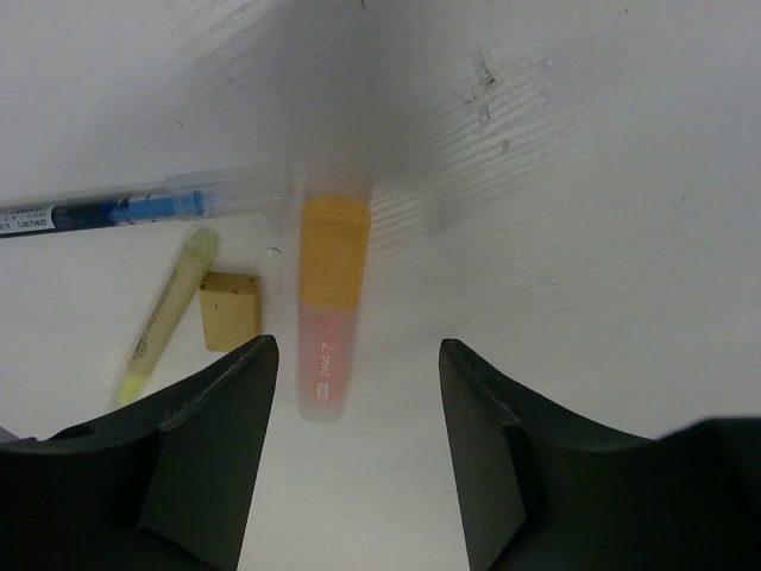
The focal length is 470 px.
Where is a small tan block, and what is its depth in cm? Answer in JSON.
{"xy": [231, 296], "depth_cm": 17.8}
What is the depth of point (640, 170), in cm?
15.9
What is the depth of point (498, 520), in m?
0.08
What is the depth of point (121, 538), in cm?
6.4
